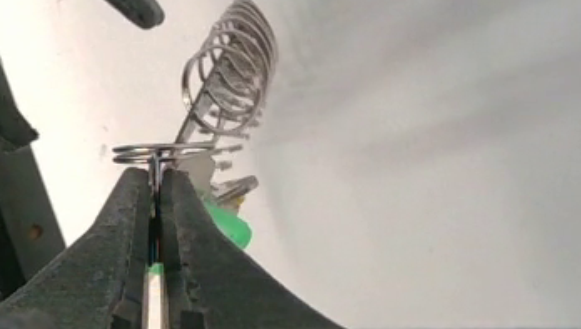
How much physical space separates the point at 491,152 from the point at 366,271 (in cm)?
7.8

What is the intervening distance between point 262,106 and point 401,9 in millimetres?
76

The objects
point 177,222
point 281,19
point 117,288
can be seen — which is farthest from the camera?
point 281,19

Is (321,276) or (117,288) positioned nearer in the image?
(117,288)

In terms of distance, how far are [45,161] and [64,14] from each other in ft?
0.239

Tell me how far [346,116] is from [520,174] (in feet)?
0.263

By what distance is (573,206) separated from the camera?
34.6 centimetres

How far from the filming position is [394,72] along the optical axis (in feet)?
1.106

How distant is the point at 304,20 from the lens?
0.333 meters

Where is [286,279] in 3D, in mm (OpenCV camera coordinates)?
(-4, 54, 349)

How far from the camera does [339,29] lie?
13.15 inches

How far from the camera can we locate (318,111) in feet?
1.112

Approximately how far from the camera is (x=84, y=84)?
33.5 centimetres

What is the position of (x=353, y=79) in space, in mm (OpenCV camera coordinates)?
(27, -39, 337)

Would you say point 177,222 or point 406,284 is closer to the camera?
point 177,222

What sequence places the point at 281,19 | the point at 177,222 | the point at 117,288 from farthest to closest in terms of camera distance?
the point at 281,19 > the point at 177,222 > the point at 117,288

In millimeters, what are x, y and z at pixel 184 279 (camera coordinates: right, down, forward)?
(-13, 14, 90)

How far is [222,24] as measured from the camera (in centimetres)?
32.9

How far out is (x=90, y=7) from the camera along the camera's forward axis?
1.084 feet

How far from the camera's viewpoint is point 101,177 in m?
0.340

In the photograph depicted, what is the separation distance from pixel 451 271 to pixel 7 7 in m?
0.244
